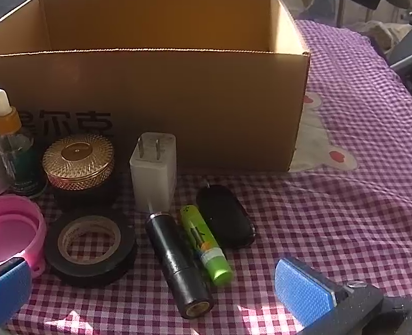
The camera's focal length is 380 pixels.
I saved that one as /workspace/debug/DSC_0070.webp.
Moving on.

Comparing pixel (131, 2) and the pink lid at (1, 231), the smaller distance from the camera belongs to the pink lid at (1, 231).
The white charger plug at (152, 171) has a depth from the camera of 26.0 centimeters.
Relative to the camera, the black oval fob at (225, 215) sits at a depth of 27.0 centimeters.
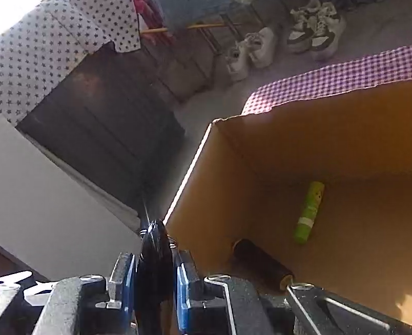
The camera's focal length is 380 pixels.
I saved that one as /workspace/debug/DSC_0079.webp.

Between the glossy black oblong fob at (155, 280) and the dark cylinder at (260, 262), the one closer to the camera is the glossy black oblong fob.
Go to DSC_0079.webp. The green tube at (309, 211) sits 35.0 centimeters from the camera.
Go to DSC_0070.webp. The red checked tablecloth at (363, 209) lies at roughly 29.2 centimeters from the camera.
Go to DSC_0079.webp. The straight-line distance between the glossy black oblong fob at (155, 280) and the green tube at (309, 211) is 25.2 centimeters.
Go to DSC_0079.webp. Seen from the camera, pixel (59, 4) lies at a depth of 107.2 centimeters.
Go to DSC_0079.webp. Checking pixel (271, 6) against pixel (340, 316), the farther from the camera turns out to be pixel (271, 6).
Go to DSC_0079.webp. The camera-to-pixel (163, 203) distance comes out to 130.4 centimeters.
